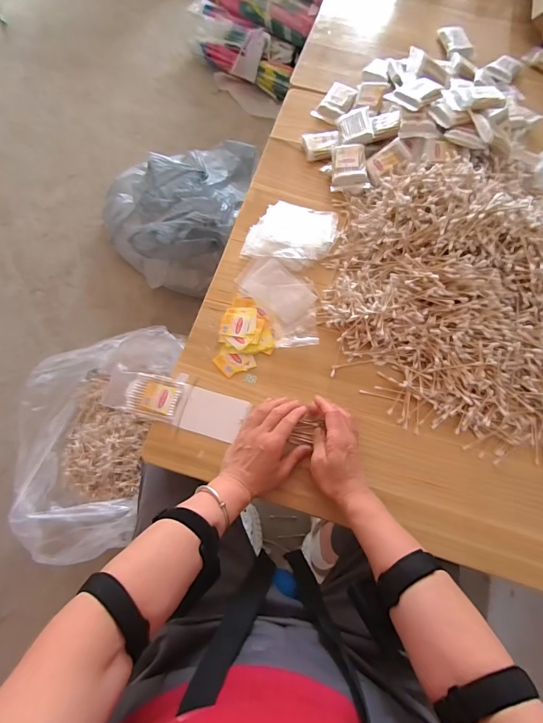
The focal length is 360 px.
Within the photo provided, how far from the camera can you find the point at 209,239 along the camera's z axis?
1026 millimetres

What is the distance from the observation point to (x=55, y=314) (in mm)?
1167

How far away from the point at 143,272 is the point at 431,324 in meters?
0.894

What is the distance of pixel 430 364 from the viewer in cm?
51.8

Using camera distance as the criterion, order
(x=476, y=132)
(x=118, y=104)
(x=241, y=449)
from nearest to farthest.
(x=241, y=449) → (x=476, y=132) → (x=118, y=104)

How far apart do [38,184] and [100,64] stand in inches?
21.25

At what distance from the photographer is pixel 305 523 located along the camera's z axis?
2.975 feet

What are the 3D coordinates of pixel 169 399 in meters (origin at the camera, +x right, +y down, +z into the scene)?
(-0.145, 0.055, 0.516)

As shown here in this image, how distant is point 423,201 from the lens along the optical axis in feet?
1.765

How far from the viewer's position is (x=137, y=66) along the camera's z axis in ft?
4.902

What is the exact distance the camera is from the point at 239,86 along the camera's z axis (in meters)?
1.392

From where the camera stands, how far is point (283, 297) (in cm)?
55.7

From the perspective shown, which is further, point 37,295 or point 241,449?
point 37,295

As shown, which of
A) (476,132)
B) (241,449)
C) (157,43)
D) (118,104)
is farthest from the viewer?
(157,43)

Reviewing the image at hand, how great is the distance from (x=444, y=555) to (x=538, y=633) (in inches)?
16.58

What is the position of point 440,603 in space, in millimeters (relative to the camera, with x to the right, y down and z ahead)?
(147, 212, 315)

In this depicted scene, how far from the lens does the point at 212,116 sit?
136.3cm

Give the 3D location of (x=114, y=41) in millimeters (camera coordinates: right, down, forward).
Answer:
(-656, -1338, 1510)

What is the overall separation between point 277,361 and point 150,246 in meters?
0.622

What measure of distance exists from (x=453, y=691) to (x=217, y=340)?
1.486 ft

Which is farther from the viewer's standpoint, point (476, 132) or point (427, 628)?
point (476, 132)

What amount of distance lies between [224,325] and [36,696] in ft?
1.401

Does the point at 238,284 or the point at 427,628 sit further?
the point at 238,284
